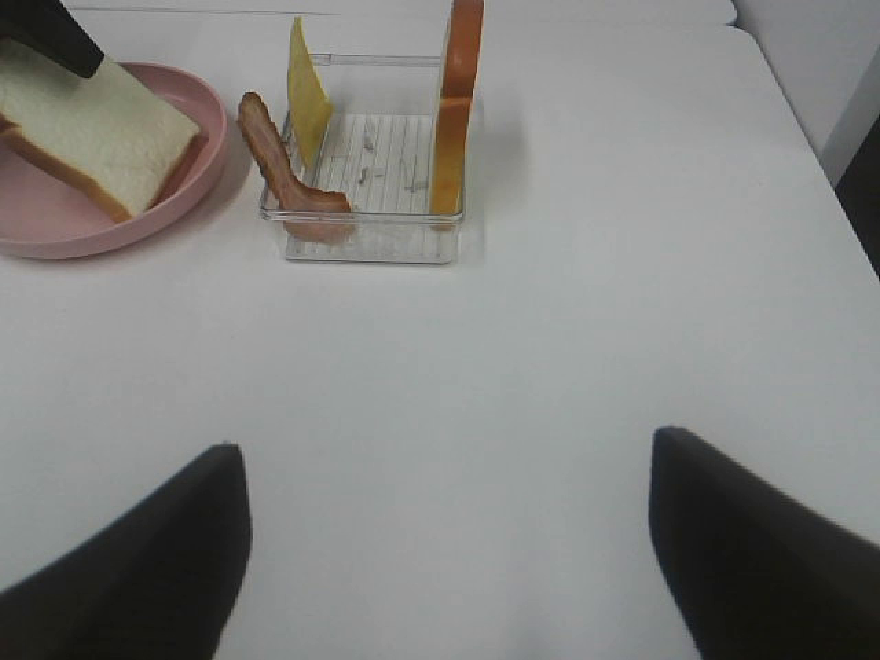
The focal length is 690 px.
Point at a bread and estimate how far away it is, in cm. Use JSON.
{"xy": [102, 134], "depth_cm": 48.8}
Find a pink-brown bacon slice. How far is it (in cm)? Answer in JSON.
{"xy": [294, 195], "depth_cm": 45.1}
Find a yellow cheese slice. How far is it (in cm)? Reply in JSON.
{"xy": [307, 96], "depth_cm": 53.0}
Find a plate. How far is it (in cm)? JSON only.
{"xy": [50, 220], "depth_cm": 49.4}
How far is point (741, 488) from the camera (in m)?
0.094
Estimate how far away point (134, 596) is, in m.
0.078
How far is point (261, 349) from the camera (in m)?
0.429
